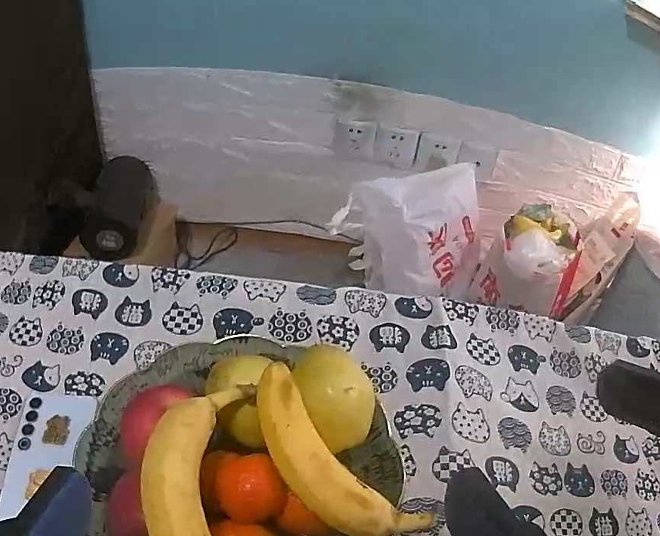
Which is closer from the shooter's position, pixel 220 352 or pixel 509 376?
pixel 220 352

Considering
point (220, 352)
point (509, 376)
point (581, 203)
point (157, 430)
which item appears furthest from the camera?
point (581, 203)

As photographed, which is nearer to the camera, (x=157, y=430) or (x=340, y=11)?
(x=157, y=430)

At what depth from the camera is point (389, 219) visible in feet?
2.813

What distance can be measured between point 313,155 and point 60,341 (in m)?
0.669

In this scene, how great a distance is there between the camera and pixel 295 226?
1.082 m

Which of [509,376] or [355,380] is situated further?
[509,376]

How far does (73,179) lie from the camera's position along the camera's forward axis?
2.748ft

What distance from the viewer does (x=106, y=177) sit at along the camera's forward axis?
89.1 centimetres

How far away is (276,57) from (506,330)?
641 mm

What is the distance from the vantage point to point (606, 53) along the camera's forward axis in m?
0.740

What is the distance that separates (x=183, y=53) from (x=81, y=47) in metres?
0.206

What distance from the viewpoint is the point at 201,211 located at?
106.4cm

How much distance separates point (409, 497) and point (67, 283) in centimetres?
40.0

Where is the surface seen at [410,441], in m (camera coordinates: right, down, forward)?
(0.071, 0.143, 0.374)

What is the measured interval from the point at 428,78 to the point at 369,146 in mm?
188

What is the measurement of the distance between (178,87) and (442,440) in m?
0.812

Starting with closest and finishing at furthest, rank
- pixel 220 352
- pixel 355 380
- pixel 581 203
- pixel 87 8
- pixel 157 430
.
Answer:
pixel 157 430 → pixel 355 380 → pixel 220 352 → pixel 87 8 → pixel 581 203

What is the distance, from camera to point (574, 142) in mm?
879

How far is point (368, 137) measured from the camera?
3.035ft

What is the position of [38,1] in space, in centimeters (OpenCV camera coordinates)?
(-45.6, -47.5, 58.7)

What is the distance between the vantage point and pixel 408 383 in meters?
0.417

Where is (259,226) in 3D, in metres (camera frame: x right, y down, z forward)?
(-0.162, -0.097, 1.088)
